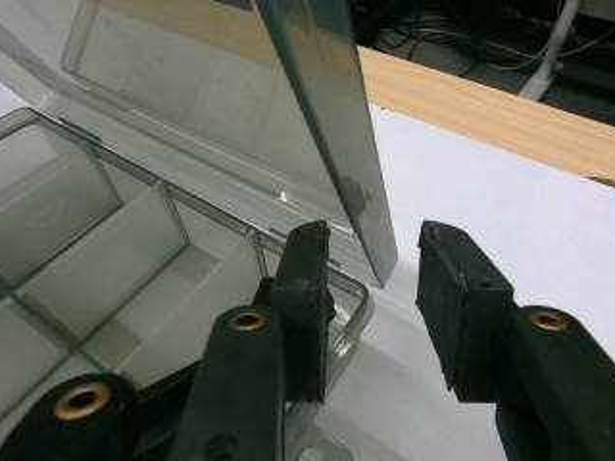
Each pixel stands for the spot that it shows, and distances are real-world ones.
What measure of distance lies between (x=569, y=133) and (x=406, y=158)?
0.136 metres

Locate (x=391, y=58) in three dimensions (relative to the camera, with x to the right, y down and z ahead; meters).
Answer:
(0.071, -0.146, 0.349)

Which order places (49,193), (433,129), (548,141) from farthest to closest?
1. (548,141)
2. (433,129)
3. (49,193)

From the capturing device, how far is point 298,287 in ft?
0.238

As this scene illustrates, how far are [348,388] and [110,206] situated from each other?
0.490ft

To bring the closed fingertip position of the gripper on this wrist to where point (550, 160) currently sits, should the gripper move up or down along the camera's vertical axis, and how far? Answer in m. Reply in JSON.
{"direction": "up", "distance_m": 0.052}

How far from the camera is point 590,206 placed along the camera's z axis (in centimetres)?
20.3

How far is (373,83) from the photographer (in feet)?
1.065

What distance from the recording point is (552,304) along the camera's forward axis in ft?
0.558

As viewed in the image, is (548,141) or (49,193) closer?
(49,193)

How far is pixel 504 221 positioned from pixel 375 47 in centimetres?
149.2

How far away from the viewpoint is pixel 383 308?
0.576 feet

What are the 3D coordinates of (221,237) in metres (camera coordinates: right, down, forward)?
(-0.035, 0.003, 0.177)

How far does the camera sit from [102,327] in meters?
0.178

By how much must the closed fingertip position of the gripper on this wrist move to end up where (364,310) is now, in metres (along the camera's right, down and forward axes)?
(-0.002, 0.016, 0.004)

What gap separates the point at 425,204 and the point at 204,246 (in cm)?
11.1

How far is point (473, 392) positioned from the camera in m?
0.074

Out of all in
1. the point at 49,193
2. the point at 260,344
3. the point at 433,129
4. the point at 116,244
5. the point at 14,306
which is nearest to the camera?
the point at 260,344

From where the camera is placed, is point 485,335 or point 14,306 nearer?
point 485,335

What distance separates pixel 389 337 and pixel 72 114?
18.1 cm

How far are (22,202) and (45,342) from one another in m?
0.062

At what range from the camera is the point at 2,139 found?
207 millimetres

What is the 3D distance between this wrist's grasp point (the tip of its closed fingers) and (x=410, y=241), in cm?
9.2

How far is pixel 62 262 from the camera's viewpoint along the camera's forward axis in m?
0.150

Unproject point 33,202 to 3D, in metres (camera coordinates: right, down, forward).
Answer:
(-0.116, -0.012, 0.186)

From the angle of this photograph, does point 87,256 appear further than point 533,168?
No

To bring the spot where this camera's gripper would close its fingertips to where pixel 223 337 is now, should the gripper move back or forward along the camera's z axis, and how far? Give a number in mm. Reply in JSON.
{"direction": "back", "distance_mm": 48}
